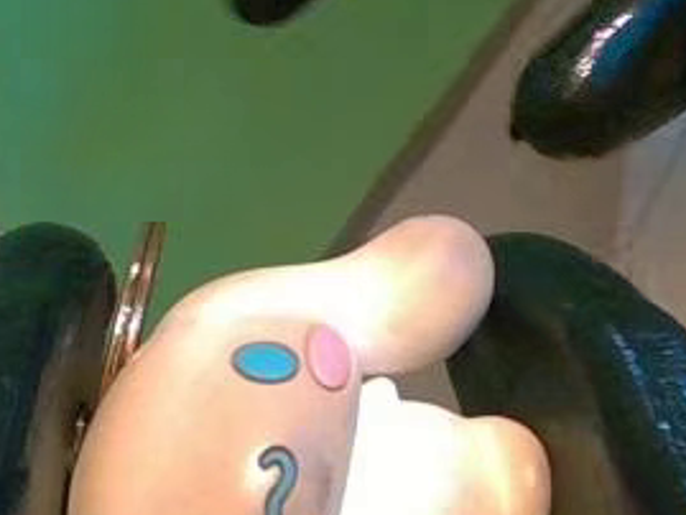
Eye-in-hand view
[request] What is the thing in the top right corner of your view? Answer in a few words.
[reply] A glossy, dark rounded object
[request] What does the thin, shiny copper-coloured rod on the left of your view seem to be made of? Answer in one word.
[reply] Metal
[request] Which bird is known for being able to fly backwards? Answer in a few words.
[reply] The hummingbird
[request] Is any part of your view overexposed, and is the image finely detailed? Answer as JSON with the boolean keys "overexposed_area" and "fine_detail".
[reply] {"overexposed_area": true, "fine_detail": false}
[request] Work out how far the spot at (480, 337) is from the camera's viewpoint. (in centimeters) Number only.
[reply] 9.6
